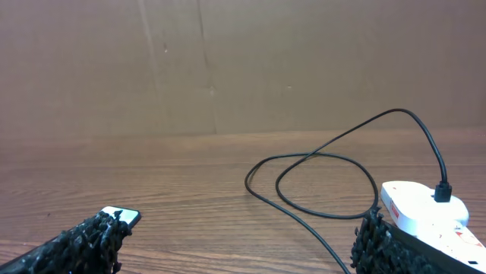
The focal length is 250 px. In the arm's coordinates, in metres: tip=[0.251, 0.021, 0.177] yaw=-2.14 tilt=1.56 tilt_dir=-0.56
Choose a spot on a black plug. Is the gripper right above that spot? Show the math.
Black plug: at (443, 194)
Where the gripper would land: below the picture
Gap right in the picture ≈ 0.214 m
Gap up in the picture ≈ 0.151 m
Picture right, in the arm's axes = (cos(yaw), sin(yaw)) = (cos(-2.14), sin(-2.14)) = (-0.539, -0.842)
Picture up, in the arm's axes = (-sin(yaw), cos(yaw)) = (0.842, -0.539)
Move = gap right * picture right + gap up * picture up = 0.214 * (-0.539, -0.842) + 0.151 * (0.842, -0.539) = (0.012, -0.262) m
Target = tip + move = (0.251, 0.021) + (0.012, -0.262) = (0.263, -0.241) m
Distance to move = sqrt(0.012^2 + (-0.262)^2) = 0.262 m
Lined up (within 0.02 m)? 0.262 >= 0.02, so no
